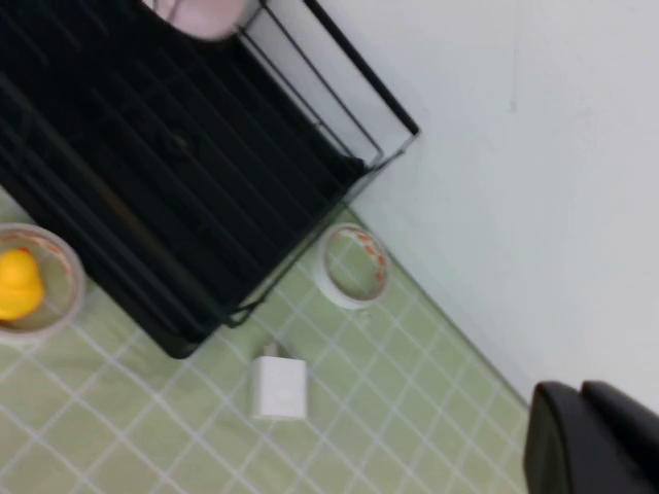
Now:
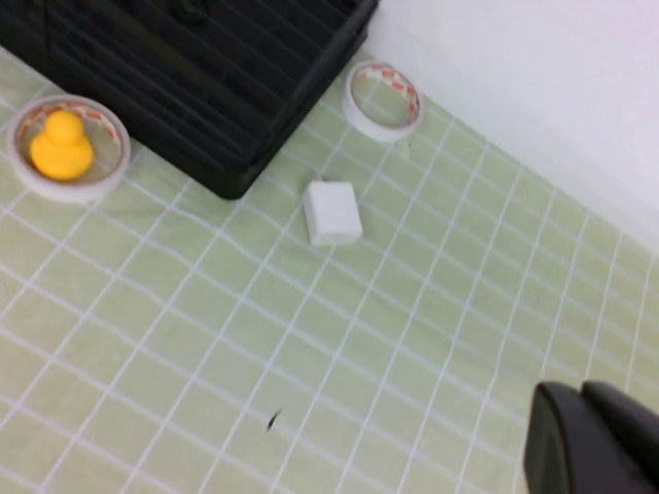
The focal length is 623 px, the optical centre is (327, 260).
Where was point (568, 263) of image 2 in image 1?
[497, 464]
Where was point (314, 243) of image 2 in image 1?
[254, 418]
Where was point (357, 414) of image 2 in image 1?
out of view
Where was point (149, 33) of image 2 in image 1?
[134, 171]
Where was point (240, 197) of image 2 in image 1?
[187, 356]
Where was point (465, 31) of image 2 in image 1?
[446, 223]
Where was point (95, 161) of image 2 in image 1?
[43, 301]
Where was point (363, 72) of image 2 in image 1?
[340, 232]
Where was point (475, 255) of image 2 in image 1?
[410, 446]
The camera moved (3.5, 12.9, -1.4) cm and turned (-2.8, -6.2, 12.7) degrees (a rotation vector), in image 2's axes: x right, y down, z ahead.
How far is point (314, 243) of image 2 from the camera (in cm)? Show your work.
Match in image 1: (254, 418)
Lens distortion: small
Corrected for the turn = (254, 418) rotated by (2.8, 6.2, -12.7) degrees = (354, 390)
Disparity in y = 390 - 243 = 147 px
Pixels from centre = 390 - 260 = 130 px
Depth = (focal length × move down - pixels from centre × move ahead) / disparity = (623 × 12.9 - 130 × (-1.4)) / 147 = (8036.7 - (-182)) / 147 = 8218.7 / 147 = 55.9 cm
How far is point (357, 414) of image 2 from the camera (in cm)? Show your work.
Match in image 1: out of view, so can't triangulate
Estimated depth ≈ 52.1 cm
